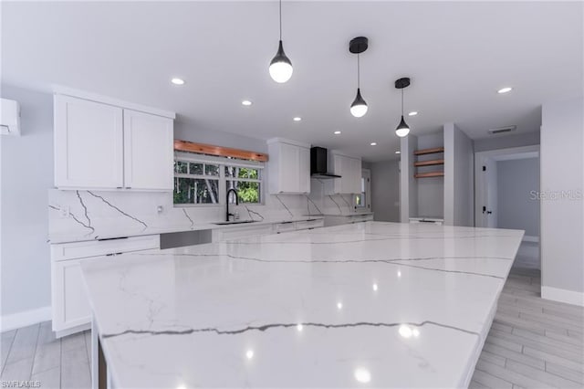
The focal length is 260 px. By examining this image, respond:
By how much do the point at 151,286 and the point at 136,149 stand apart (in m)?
2.56

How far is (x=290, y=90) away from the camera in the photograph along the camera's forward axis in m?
2.61

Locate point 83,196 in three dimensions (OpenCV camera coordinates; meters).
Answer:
(-2.25, 0.02, 2.81)

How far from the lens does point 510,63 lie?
82.6 inches

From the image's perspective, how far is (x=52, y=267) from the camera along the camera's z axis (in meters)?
2.22

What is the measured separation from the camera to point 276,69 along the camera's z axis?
1.39 metres

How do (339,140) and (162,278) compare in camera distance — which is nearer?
(162,278)

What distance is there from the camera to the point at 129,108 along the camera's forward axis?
2.84 meters

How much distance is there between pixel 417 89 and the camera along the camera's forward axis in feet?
8.52

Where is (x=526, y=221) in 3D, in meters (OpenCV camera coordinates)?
(5.98, 0.69, 6.64)

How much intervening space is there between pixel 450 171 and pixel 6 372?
4955mm

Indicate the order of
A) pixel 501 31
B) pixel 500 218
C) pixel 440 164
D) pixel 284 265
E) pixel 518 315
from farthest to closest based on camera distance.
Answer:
1. pixel 500 218
2. pixel 440 164
3. pixel 518 315
4. pixel 501 31
5. pixel 284 265

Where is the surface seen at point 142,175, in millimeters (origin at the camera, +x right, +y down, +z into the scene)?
(-1705, -214, 2973)

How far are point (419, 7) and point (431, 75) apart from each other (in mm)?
941

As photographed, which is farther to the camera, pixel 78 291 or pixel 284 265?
pixel 78 291

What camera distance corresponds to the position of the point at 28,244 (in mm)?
2531

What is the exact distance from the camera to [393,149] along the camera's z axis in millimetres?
5711

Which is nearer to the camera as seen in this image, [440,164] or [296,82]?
[296,82]

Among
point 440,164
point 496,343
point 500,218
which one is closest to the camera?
point 496,343

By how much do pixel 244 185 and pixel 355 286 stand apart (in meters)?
3.74

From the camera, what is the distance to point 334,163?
18.6 feet

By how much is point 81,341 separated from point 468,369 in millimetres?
2927

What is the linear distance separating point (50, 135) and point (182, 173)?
55.4 inches
